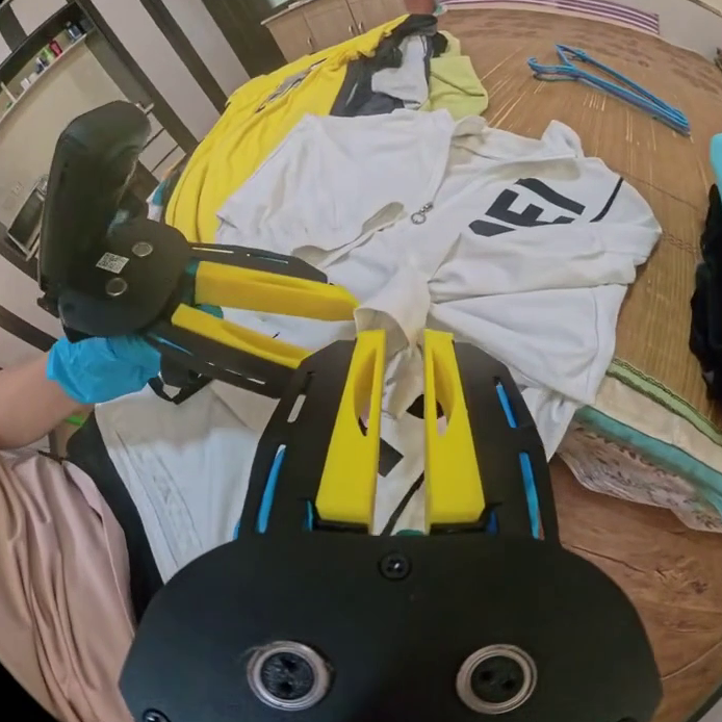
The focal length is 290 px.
Q1. What is the direct line distance between the point at x=547, y=98 and the point at x=413, y=495?
1. 0.669 metres
2. 0.407 metres
A1. 1. 0.669 metres

Q2. Checking: how far is the point at x=492, y=262 from my camera right now?
1. 0.217 metres
2. 0.446 metres
3. 0.051 metres
4. 0.105 metres
A2. 1. 0.217 metres

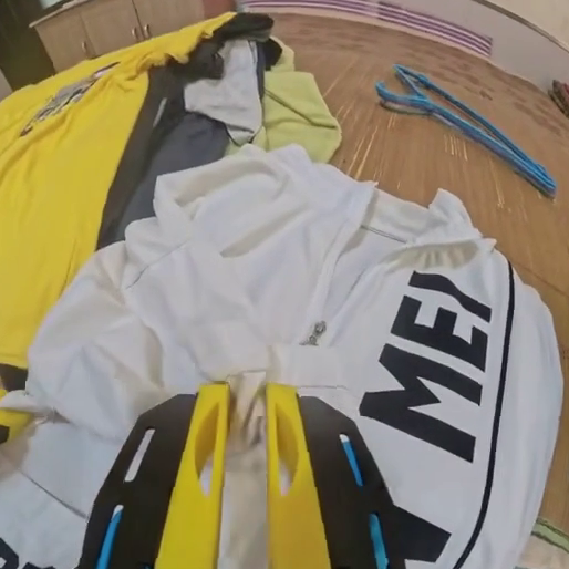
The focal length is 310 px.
Q3. What is the direct line distance between the point at x=341, y=514 and the point at x=28, y=314?
1. 0.177 metres
2. 0.324 metres
3. 0.097 metres
4. 0.053 metres
A3. 2. 0.324 metres

Q4. Checking: how far is the point at x=449, y=271 from my camera right now?
1. 0.648 metres
2. 0.297 metres
3. 3.083 metres
4. 1.413 metres
A4. 2. 0.297 metres

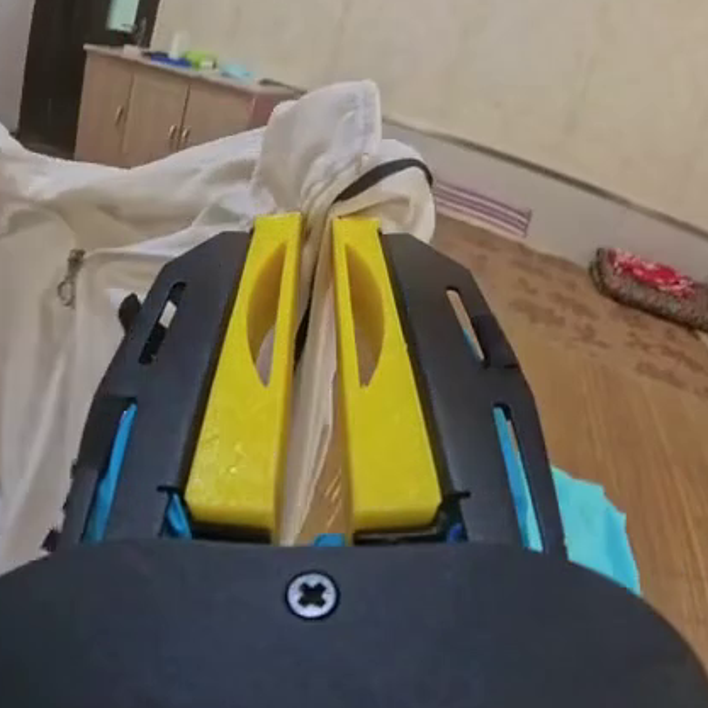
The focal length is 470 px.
Q5. What is the direct line distance between the point at x=574, y=379 and the point at x=646, y=433?
1. 0.246 metres
2. 0.063 metres
3. 0.487 metres
4. 0.125 metres
A5. 1. 0.246 metres

Q6. Checking: how far is the point at x=204, y=24 from my camera right now?
1. 1.589 metres
2. 1.132 metres
3. 2.232 metres
4. 0.806 metres
A6. 3. 2.232 metres

